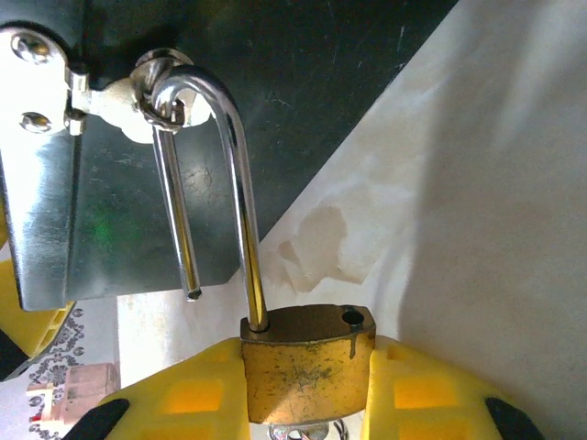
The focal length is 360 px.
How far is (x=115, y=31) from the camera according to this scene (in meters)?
0.064

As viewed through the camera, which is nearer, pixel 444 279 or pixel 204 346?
pixel 444 279

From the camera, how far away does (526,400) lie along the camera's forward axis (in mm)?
69

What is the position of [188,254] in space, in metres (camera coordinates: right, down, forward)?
(-0.025, 0.007, 0.085)

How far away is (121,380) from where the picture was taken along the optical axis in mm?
484

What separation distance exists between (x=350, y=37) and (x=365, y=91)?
19mm

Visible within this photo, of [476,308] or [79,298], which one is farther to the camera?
[79,298]

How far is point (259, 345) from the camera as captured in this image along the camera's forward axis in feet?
0.262

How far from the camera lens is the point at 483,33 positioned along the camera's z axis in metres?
0.075

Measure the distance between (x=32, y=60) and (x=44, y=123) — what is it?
0.014 meters

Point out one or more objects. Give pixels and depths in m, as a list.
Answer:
- brass padlock (306, 362): 0.080 m
- table (476, 182): 0.077 m

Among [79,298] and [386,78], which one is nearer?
[386,78]

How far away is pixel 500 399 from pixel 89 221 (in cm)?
11.1

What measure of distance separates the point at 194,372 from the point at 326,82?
0.238 ft

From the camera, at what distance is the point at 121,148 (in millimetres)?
86

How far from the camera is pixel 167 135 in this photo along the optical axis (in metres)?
0.074

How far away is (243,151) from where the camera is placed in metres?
0.073

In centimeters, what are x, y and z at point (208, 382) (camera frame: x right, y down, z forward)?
(-1.7, 3.1, 7.1)
